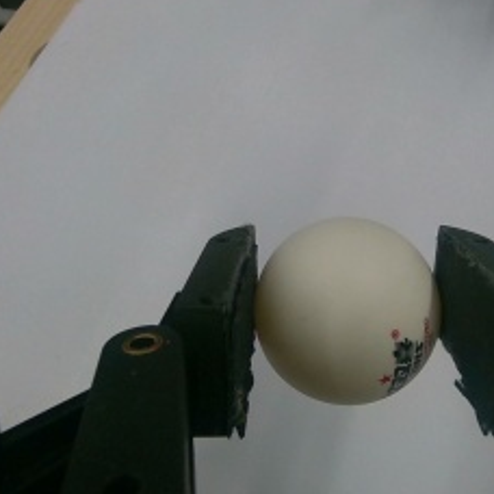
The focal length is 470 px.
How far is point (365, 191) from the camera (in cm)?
29.8
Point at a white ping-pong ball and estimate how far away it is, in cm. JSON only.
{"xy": [345, 293], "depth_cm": 7.6}
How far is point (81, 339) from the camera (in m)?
0.286
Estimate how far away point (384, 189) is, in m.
0.296
